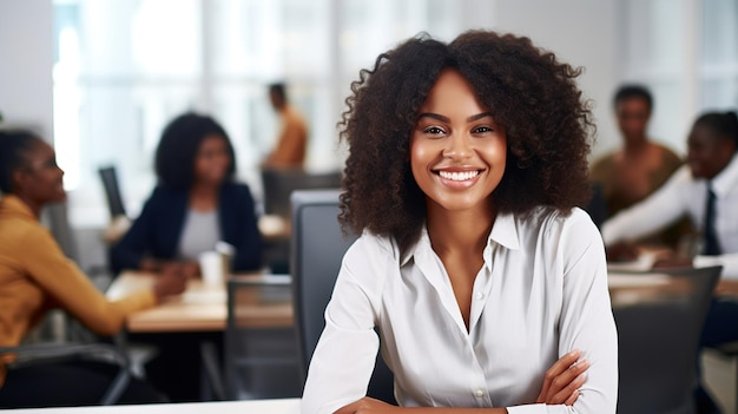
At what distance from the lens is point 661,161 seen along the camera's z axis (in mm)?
4836

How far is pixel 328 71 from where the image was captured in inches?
297

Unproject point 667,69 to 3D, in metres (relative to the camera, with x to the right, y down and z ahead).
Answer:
(1.76, -0.81, 6.05)

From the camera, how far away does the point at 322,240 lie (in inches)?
80.6

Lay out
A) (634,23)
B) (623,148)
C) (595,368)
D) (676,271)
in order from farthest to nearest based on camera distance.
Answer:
(634,23)
(623,148)
(676,271)
(595,368)

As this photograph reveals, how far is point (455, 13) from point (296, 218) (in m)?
5.78

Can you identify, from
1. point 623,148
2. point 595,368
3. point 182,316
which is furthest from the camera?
point 623,148

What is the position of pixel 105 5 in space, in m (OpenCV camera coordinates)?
(-1.93, -1.48, 7.51)

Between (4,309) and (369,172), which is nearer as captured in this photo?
(369,172)

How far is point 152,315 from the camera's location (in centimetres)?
291

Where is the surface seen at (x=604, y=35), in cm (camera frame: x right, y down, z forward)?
(150, -109, 654)

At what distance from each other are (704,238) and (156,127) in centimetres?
434

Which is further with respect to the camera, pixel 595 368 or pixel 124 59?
pixel 124 59

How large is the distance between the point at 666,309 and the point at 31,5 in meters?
1.67

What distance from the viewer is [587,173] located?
5.64 ft

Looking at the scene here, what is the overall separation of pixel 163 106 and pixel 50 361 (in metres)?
4.69

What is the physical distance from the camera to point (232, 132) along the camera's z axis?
7.40 meters

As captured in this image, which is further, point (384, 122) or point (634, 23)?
point (634, 23)

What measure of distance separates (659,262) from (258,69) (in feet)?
15.9

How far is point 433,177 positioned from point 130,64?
19.3 ft

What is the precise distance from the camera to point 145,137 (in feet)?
23.3

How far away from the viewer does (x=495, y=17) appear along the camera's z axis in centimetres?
657

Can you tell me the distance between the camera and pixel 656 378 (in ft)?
7.57
